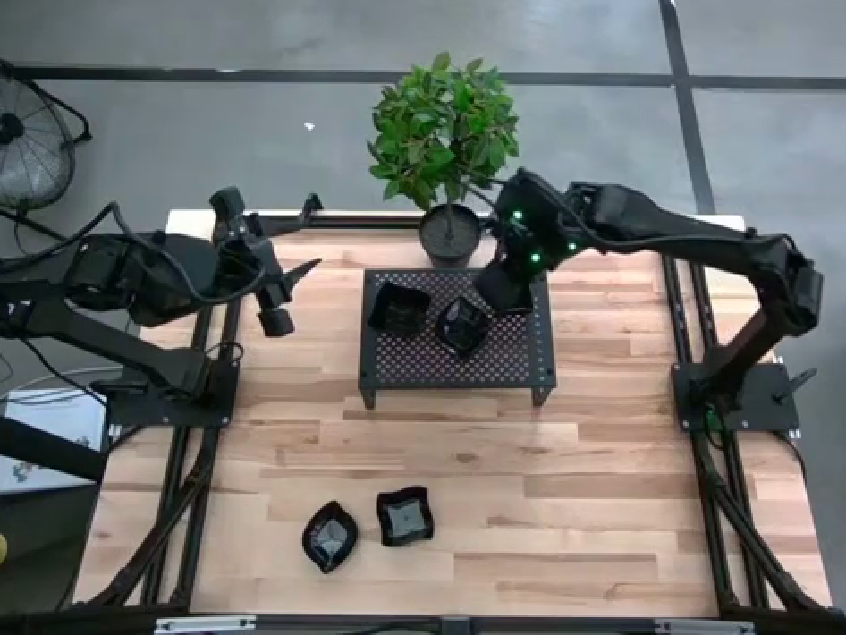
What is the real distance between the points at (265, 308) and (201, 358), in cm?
31.3
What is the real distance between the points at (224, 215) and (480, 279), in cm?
32.7
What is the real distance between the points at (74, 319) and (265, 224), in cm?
34.5
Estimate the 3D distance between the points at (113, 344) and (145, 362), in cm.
5.5
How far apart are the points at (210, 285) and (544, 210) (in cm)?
39.9
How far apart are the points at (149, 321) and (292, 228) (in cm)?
19.3
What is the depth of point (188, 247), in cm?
54.5
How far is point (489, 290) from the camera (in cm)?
76.4
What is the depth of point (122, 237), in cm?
58.9
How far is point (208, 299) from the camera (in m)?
0.625
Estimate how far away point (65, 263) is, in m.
0.583
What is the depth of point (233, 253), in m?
0.607
